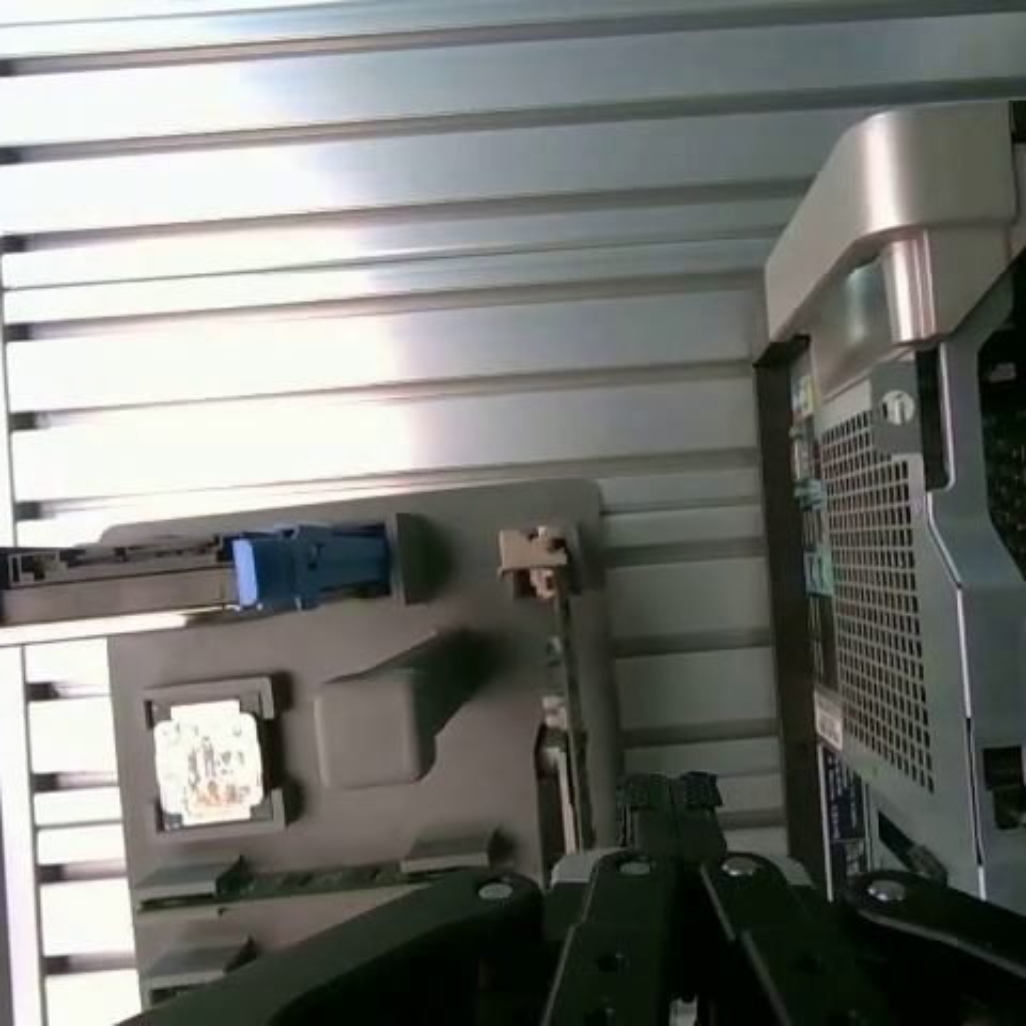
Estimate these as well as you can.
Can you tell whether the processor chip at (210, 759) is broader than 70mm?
No.
